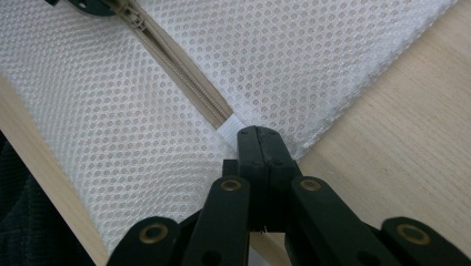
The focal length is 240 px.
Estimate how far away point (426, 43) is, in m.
0.104
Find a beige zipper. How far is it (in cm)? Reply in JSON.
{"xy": [200, 91], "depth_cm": 11.8}
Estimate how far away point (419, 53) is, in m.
0.104
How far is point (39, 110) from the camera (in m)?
0.137
